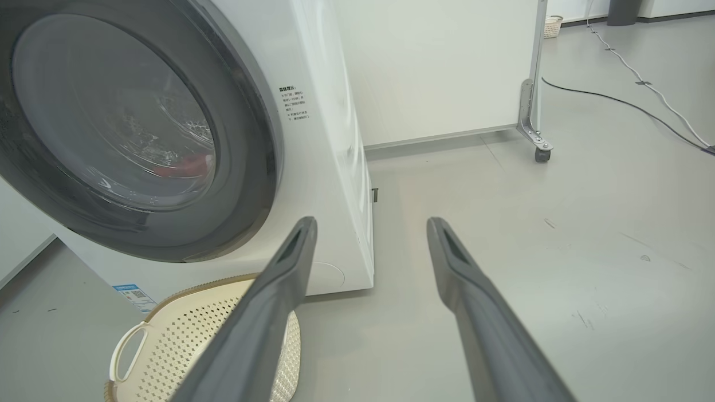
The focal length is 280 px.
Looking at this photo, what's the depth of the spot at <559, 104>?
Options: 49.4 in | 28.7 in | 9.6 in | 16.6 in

49.4 in

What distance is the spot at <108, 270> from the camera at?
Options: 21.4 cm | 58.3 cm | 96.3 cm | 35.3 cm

58.3 cm

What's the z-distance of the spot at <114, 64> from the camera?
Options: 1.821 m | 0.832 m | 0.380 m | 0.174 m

0.380 m

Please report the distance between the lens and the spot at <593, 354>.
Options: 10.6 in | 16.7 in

16.7 in

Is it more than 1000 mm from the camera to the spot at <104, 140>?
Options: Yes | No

No

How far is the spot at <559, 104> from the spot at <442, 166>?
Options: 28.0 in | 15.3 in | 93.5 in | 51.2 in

28.0 in

